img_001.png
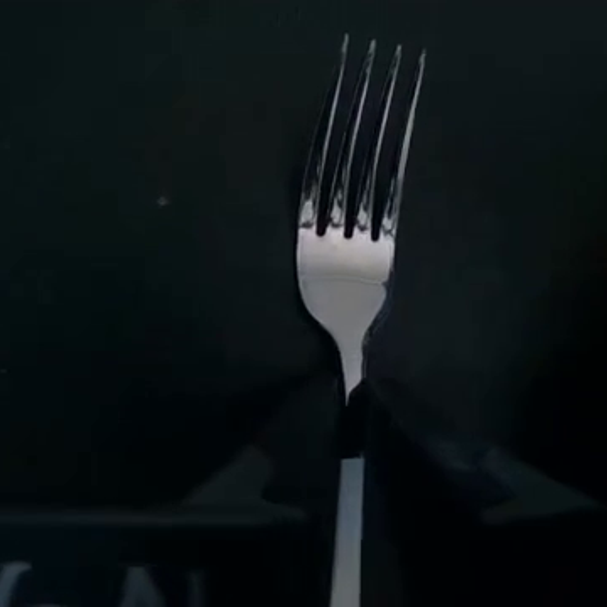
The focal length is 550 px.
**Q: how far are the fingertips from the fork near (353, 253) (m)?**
About 0.031 meters.

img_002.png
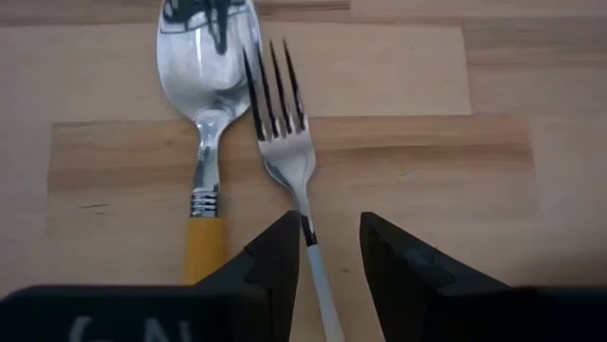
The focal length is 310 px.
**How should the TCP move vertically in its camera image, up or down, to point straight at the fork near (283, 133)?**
Up.

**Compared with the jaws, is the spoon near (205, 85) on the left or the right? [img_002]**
Left.

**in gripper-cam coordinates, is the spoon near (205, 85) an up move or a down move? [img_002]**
Up.

